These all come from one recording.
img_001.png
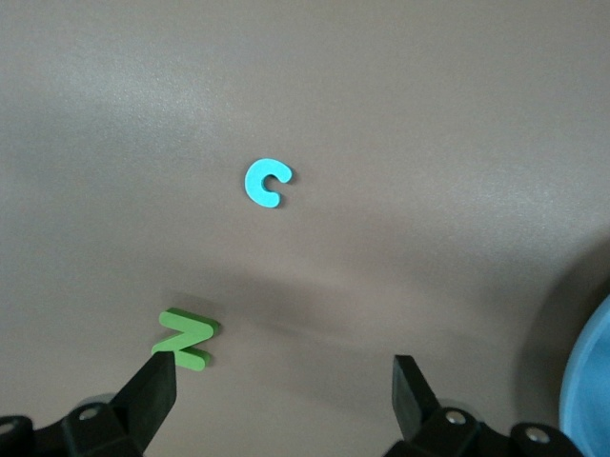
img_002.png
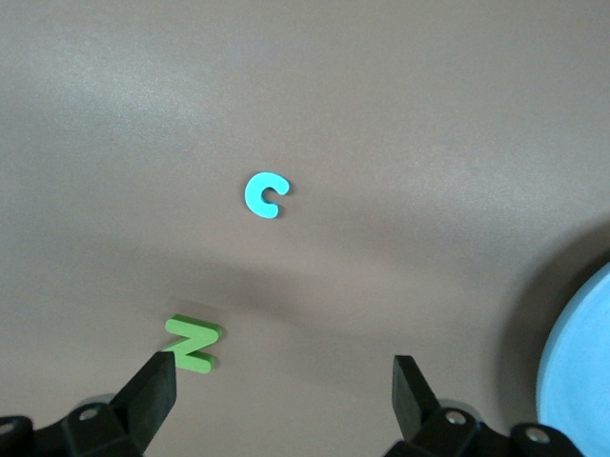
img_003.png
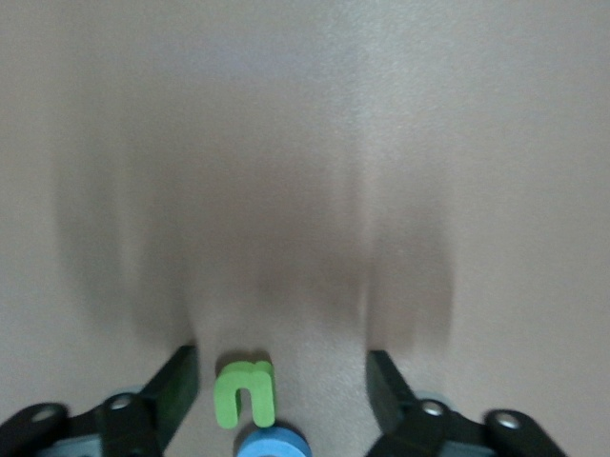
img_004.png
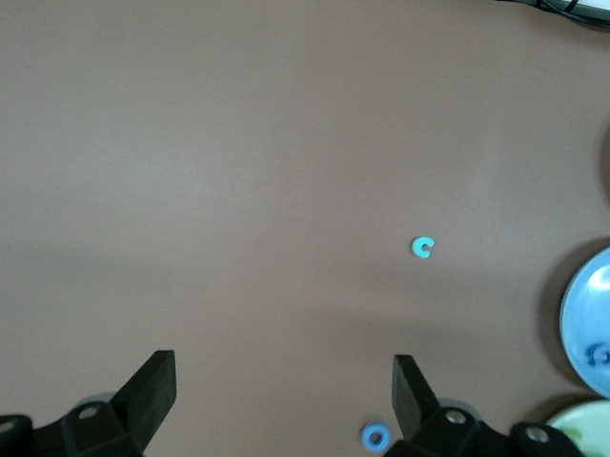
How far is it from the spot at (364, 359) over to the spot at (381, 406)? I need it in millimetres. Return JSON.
{"answer_mm": 63}
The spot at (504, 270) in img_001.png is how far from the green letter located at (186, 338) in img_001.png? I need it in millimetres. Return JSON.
{"answer_mm": 180}
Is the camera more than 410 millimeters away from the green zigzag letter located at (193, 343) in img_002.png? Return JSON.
{"answer": false}
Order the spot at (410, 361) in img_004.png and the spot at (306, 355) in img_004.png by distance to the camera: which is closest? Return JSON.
{"answer": "spot at (410, 361) in img_004.png"}
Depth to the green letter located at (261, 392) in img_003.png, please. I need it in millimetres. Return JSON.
{"answer_mm": 142}
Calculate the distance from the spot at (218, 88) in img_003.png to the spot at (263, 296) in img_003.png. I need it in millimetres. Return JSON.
{"answer_mm": 80}
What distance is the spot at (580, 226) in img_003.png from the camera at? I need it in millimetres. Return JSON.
{"answer_mm": 138}
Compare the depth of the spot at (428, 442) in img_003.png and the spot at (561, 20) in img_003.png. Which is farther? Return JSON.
{"answer": "spot at (561, 20) in img_003.png"}
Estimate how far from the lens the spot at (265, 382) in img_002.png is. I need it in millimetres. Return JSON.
{"answer_mm": 231}
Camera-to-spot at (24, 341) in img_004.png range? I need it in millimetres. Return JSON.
{"answer_mm": 446}
